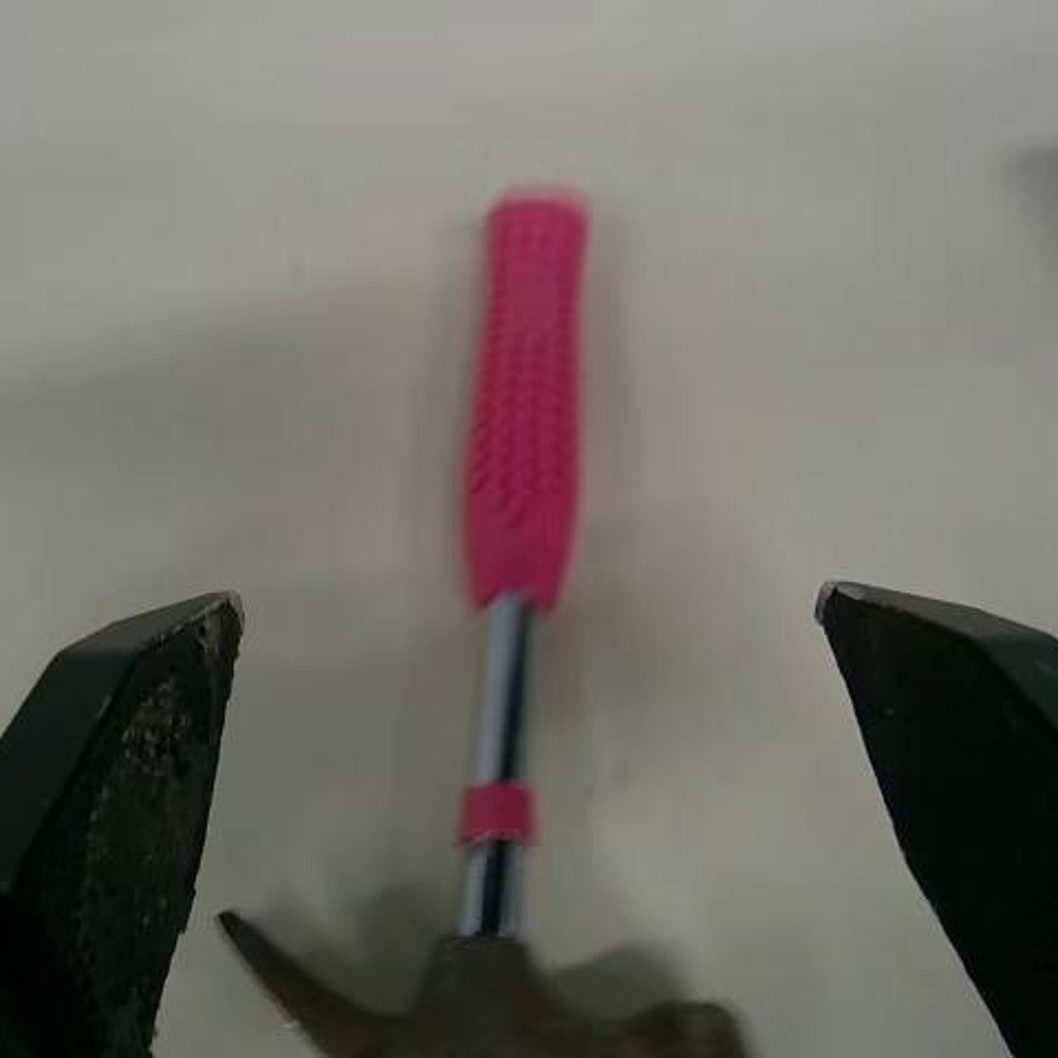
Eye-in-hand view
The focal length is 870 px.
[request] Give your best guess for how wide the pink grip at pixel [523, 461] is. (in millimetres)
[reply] About 21 millimetres, judging by the image.
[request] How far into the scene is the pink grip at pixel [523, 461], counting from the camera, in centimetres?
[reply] Estimated at 16.8 centimetres.
